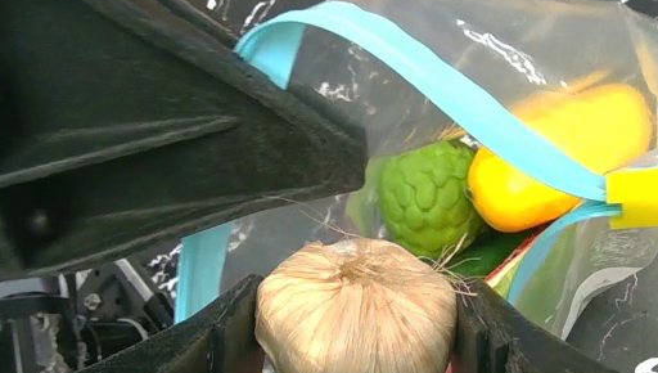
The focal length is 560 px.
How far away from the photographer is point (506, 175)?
0.909ft

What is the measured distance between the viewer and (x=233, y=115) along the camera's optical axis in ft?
0.412

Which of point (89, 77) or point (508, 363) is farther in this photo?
point (89, 77)

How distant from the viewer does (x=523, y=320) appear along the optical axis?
10.3 centimetres

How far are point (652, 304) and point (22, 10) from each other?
0.322 m

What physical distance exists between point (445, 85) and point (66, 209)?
86mm

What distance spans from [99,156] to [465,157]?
0.231 meters

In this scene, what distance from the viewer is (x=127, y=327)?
1.547ft

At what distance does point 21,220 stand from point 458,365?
9.8 cm

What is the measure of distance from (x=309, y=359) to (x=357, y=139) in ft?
0.181

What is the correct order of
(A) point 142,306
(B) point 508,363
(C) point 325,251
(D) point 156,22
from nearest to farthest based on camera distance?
(B) point 508,363, (D) point 156,22, (C) point 325,251, (A) point 142,306

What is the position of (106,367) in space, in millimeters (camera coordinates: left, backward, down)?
(34, -88, 28)

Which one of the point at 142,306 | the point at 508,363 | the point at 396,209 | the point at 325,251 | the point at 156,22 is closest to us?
the point at 508,363

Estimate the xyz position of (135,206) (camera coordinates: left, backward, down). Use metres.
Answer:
(0.043, -0.131, 0.005)

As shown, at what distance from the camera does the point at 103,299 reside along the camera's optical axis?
52.3 centimetres

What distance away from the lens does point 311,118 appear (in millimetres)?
130

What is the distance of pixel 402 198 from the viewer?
0.312 meters

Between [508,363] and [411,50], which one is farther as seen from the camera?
[411,50]

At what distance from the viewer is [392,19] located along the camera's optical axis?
12.1 centimetres

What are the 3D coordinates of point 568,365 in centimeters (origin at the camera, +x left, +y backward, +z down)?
(-3.6, -7.9, 2.7)

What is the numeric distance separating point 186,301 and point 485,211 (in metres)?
0.175

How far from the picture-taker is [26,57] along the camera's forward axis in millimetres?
110

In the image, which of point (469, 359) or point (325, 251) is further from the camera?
point (325, 251)
